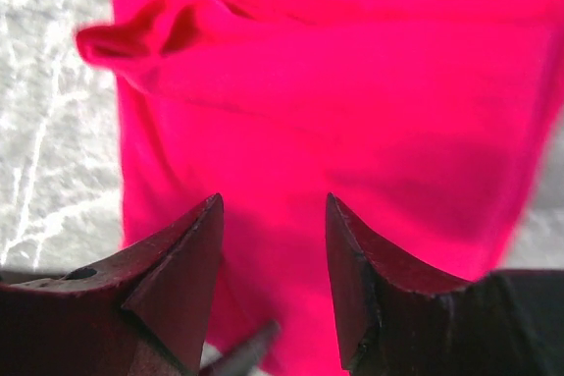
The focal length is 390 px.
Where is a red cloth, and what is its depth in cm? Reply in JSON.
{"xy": [388, 65], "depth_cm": 16.8}
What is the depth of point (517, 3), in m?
0.145
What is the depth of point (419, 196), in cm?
18.2
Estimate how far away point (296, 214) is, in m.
0.206
